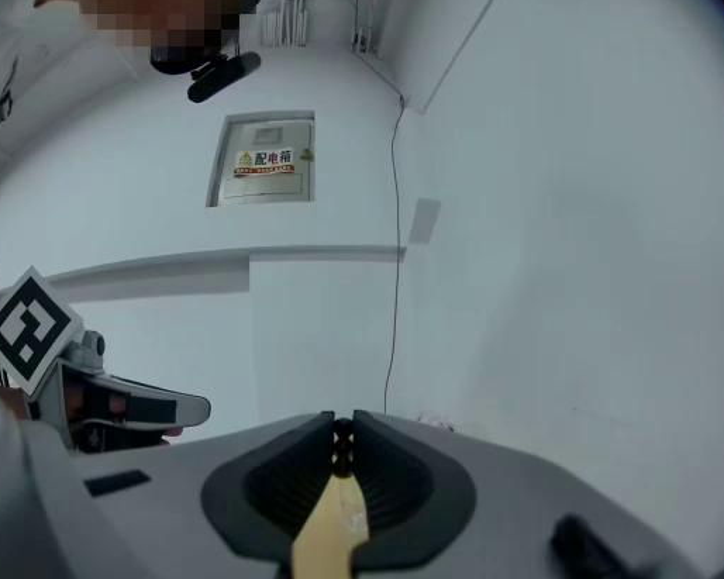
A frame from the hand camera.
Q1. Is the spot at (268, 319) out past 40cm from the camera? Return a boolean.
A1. True

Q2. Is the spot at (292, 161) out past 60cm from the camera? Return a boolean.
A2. True

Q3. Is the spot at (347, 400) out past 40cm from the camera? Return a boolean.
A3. True

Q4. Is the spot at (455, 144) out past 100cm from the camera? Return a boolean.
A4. False

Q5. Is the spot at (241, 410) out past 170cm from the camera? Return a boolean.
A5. False

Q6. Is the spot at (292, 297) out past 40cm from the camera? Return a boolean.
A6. True

